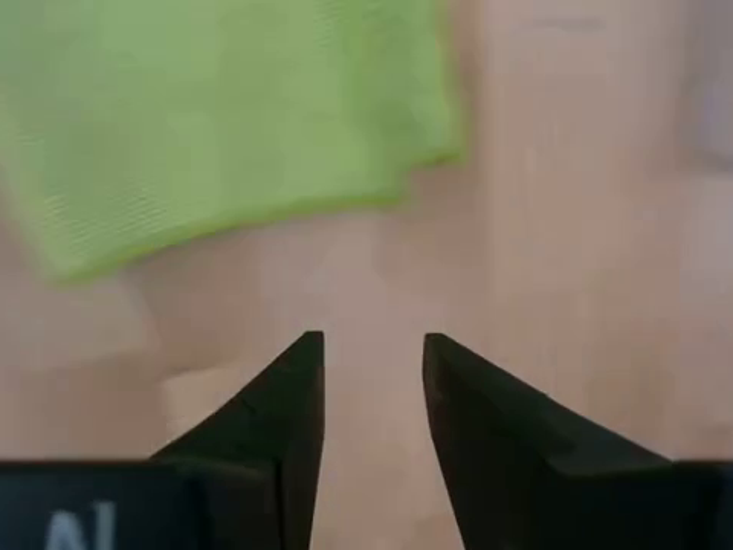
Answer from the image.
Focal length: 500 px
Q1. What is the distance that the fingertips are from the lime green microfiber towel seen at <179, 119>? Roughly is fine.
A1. That's about 11 centimeters.

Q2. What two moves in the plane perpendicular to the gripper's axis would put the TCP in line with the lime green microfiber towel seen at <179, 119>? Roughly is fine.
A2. Go 6 centimeters left and 5 centimeters up.

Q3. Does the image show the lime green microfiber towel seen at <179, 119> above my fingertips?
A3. Yes.

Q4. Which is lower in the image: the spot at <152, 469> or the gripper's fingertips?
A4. The spot at <152, 469> is lower in the image.

